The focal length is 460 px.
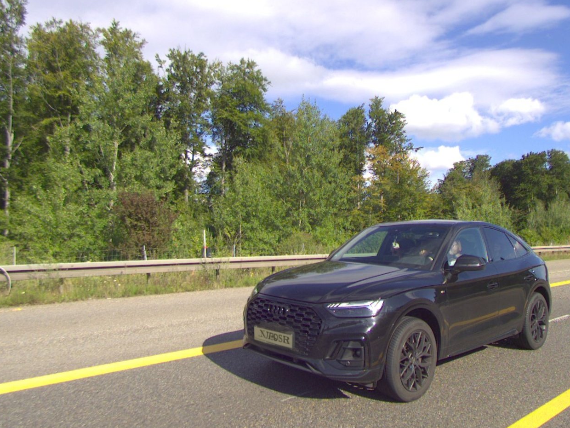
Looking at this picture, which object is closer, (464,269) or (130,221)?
(464,269)

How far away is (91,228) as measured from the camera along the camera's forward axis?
22.9 meters

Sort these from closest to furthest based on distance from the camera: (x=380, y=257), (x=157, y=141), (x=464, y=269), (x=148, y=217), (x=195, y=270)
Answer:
(x=464, y=269) → (x=380, y=257) → (x=195, y=270) → (x=148, y=217) → (x=157, y=141)

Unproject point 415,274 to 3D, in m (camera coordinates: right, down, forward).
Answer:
(1.21, 0.54, 4.22)

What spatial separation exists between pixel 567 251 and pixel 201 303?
26.5 meters

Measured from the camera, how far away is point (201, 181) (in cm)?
6317

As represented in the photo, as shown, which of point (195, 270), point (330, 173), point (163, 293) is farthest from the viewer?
point (330, 173)

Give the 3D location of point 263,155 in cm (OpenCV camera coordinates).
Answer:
(-287, -755, 6205)

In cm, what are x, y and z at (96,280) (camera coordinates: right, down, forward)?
(-413, 139, 993)

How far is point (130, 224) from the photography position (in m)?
19.0

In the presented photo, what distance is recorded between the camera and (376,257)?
6208 millimetres

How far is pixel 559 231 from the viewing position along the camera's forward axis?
57144mm

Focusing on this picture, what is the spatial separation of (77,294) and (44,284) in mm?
810

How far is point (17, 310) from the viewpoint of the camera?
8.10 metres

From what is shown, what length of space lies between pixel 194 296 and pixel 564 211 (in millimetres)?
72362

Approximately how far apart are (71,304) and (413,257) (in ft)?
21.5

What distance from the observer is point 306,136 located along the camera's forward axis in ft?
94.9

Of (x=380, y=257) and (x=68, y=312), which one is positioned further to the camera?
(x=68, y=312)

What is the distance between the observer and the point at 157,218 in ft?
64.8

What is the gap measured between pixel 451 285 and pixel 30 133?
5517cm

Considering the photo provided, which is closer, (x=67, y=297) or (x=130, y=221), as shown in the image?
(x=67, y=297)

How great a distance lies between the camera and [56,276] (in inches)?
374

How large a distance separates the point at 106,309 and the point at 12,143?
4938cm
